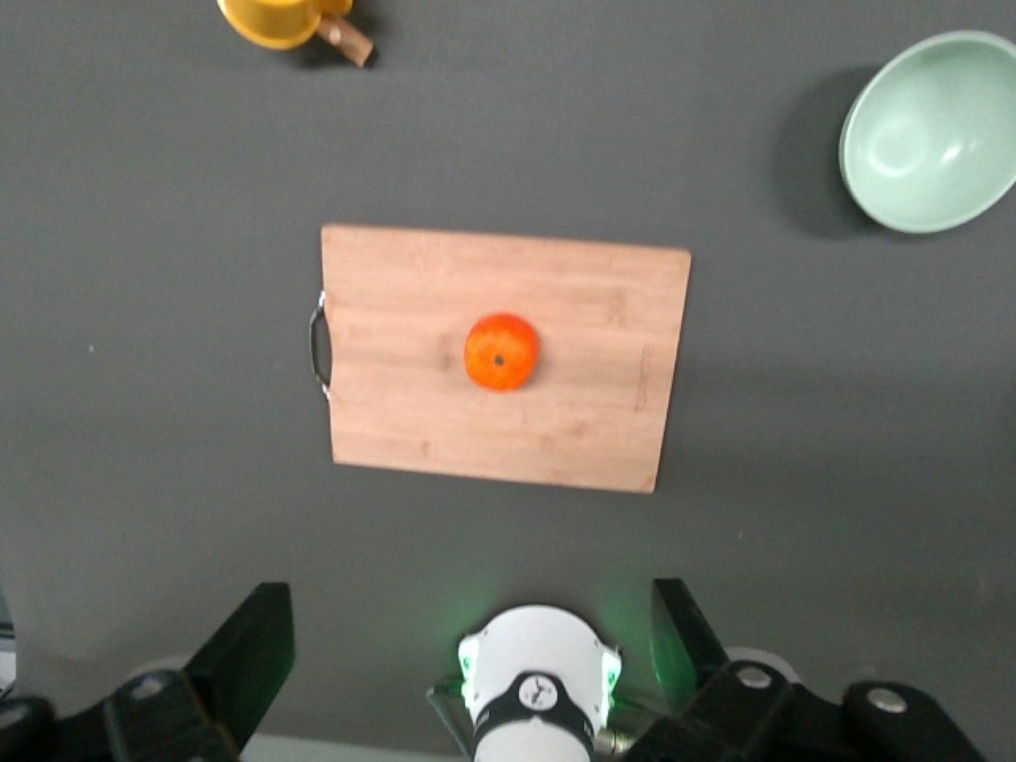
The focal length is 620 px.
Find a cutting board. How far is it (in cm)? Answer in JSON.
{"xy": [407, 292], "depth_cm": 56.7}
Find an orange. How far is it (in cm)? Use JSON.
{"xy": [502, 342], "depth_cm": 52.0}
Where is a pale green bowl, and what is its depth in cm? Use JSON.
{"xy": [929, 130], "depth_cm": 48.7}
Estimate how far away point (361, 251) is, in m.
0.558
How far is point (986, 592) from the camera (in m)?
0.633
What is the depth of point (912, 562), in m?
0.628
